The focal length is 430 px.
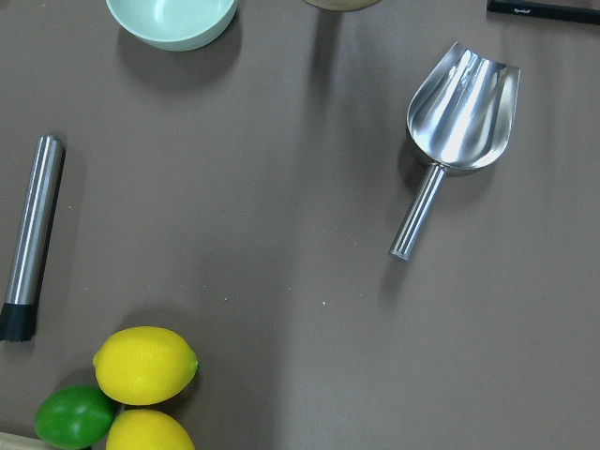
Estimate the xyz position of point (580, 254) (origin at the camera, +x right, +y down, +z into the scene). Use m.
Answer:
(0.271, 0.030, 0.420)

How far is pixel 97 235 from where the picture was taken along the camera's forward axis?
1.452 ft

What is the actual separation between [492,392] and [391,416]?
98mm

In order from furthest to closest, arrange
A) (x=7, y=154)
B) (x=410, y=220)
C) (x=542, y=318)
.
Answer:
(x=7, y=154), (x=542, y=318), (x=410, y=220)

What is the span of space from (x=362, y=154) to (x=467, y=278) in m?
0.161

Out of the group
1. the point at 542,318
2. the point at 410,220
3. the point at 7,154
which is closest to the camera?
the point at 410,220

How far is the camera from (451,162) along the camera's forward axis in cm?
40.4

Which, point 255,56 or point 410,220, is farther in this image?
point 255,56

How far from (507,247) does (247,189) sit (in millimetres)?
264

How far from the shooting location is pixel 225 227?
43.8cm

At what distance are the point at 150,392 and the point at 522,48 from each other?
1.614ft

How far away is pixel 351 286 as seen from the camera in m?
0.425

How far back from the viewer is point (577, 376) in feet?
1.328

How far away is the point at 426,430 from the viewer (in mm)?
404

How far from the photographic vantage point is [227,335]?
424mm

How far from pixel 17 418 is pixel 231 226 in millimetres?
280

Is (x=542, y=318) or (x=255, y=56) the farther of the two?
(x=255, y=56)

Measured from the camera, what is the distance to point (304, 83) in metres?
0.456

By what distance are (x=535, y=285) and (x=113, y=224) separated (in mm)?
423

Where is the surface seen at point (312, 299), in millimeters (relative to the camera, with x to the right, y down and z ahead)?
(11, 74, 425)

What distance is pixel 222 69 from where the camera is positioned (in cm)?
46.2

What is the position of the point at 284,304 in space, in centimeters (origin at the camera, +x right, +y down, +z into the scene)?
(-1.6, 7.9, 42.5)

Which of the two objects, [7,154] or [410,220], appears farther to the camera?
[7,154]
